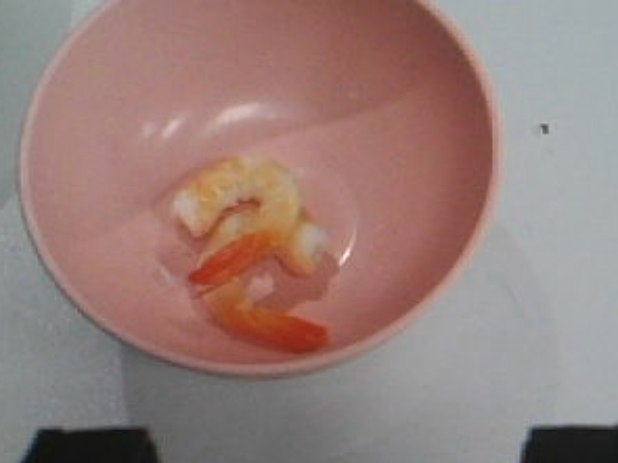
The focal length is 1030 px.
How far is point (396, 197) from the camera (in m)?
0.325
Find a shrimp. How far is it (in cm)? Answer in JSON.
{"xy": [241, 179], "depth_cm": 33.0}
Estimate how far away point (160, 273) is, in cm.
32.1
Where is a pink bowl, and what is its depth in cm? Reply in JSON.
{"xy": [296, 57], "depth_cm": 33.5}
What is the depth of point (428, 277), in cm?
28.5
